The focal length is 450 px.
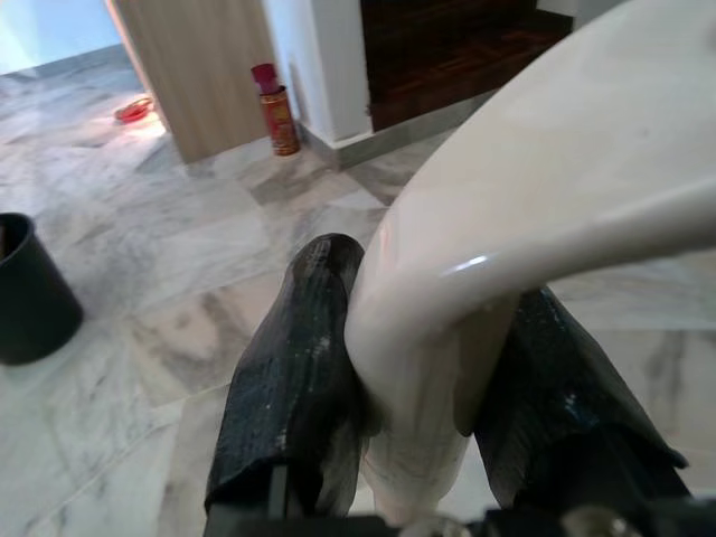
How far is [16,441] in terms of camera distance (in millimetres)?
911

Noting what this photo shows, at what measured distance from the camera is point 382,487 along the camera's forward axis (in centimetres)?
8.5

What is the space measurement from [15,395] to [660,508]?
1254 mm

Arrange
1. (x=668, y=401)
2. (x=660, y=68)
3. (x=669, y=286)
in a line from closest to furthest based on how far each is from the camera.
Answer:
(x=660, y=68) → (x=668, y=401) → (x=669, y=286)

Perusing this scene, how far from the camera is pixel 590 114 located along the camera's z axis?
6.3cm

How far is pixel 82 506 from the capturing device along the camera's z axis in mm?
811

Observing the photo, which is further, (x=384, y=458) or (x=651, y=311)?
(x=651, y=311)

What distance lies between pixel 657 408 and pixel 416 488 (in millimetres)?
919

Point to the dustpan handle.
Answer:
(536, 214)

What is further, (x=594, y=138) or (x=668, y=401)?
(x=668, y=401)

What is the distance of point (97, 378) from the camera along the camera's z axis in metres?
1.00

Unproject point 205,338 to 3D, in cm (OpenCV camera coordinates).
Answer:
(-36.8, 16.9, 105.4)

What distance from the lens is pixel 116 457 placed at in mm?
866

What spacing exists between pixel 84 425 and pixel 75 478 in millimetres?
107

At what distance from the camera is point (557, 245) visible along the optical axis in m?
0.06

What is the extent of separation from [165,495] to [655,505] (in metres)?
0.92

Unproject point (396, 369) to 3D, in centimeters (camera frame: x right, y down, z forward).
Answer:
(0.5, 1.4, 6.0)

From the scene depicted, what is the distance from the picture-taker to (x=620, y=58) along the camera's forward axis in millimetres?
63
